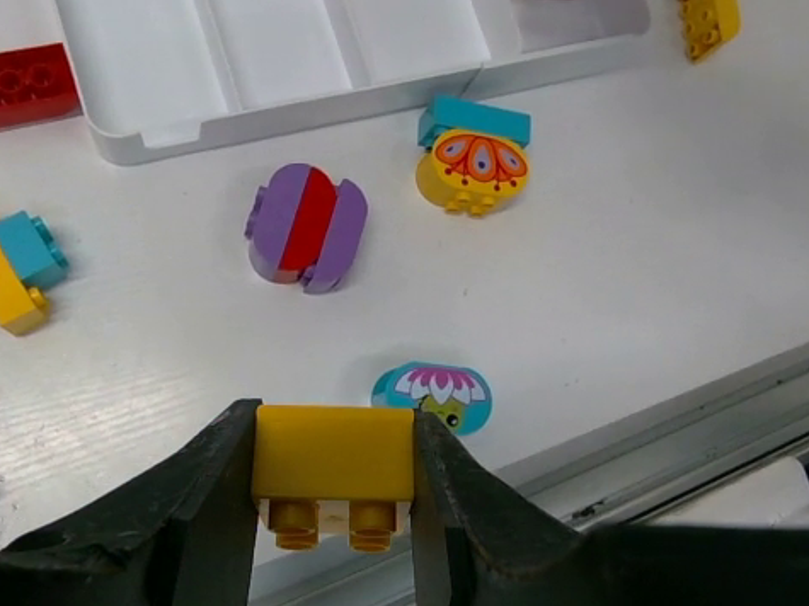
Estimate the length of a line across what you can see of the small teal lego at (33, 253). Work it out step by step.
Real size ≈ 3.9 cm
Endpoints: (11, 216), (52, 285)
Apparent size = √((52 − 11)² + (285 − 216)²) = 80 px
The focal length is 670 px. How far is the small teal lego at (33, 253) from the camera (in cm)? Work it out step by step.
Distance from the camera = focal length × real size / apparent size = 670 × 3.9 / 80 = 32.7 cm
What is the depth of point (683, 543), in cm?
3.4
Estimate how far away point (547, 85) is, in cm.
45.8
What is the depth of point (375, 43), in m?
0.426
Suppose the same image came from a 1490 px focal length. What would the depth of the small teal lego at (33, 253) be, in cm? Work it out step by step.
Distance from the camera = focal length × real size / apparent size = 1490 × 3.9 / 80 = 72.6 cm
